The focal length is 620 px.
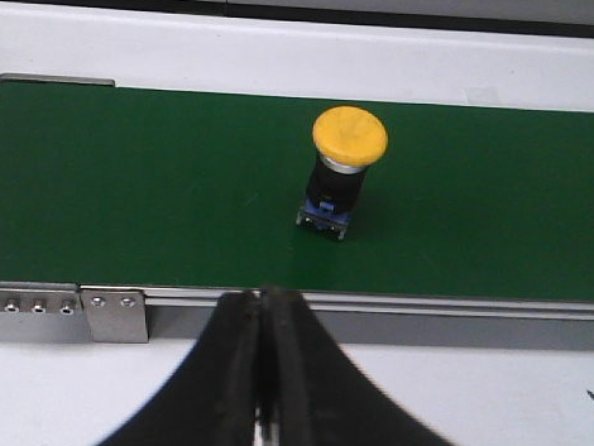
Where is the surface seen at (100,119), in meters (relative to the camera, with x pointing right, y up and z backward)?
(-0.126, 0.067, -0.389)

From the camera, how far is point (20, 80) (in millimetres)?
396

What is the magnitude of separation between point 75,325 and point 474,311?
0.24 metres

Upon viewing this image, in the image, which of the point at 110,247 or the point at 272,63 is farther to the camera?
the point at 272,63

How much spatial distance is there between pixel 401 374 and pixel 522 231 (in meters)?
0.12

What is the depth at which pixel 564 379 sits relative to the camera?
1.361ft

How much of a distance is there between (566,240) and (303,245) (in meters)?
0.16

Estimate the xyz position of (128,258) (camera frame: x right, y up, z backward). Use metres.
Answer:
(-0.093, -0.020, -0.339)

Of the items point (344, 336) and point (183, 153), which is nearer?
point (183, 153)

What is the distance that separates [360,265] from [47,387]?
7.75 inches

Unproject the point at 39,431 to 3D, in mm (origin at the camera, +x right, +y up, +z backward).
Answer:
(-145, -118, -350)

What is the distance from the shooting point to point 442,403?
0.40 metres

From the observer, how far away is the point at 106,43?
20.53 inches

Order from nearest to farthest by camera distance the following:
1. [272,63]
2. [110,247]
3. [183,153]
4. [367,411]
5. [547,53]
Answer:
[367,411]
[110,247]
[183,153]
[272,63]
[547,53]

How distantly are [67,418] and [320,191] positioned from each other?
195 mm

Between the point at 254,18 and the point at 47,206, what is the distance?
307mm

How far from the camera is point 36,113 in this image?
38.5cm

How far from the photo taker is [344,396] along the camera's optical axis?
8.0 centimetres

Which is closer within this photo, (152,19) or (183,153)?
(183,153)

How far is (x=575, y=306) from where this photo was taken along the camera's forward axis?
0.37 m

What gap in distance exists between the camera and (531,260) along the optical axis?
14.79 inches

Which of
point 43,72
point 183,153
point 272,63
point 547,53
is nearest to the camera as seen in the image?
point 183,153

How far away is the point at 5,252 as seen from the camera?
33.0 centimetres
